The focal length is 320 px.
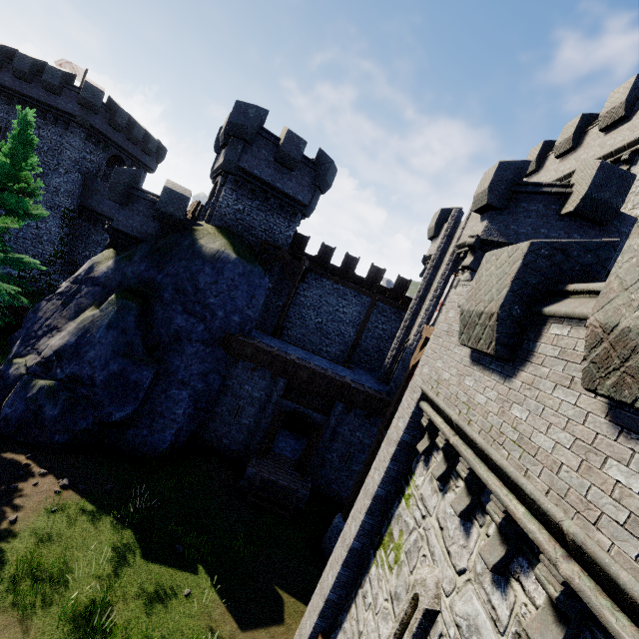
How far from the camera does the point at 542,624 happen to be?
324 centimetres

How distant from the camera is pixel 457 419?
5512 mm

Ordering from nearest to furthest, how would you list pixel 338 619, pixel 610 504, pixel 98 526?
1. pixel 610 504
2. pixel 338 619
3. pixel 98 526

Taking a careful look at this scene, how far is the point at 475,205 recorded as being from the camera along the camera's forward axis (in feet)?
47.2

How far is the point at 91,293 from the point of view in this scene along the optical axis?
49.4 ft

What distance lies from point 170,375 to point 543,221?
664 inches

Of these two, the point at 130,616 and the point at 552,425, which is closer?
the point at 552,425

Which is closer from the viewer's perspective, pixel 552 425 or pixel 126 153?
pixel 552 425

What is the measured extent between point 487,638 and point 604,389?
3479 millimetres

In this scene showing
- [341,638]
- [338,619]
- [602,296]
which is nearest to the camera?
[602,296]

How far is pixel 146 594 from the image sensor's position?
8.68 meters

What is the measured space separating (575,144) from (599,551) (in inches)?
842

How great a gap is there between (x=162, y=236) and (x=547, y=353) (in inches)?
704

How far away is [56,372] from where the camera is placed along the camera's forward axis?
12664mm

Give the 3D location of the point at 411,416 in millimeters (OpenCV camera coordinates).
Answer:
(2217, 2336, 7668)

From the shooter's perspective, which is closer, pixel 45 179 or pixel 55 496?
pixel 55 496

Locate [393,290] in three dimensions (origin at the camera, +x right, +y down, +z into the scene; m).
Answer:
(5.41, -2.14, 23.23)

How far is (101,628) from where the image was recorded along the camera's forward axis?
761cm

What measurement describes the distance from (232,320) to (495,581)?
1407 cm

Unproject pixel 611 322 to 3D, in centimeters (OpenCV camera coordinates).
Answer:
(264, 3, 288)

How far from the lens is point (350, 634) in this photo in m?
7.17

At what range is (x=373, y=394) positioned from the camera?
1578 centimetres

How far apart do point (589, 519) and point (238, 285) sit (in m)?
15.5
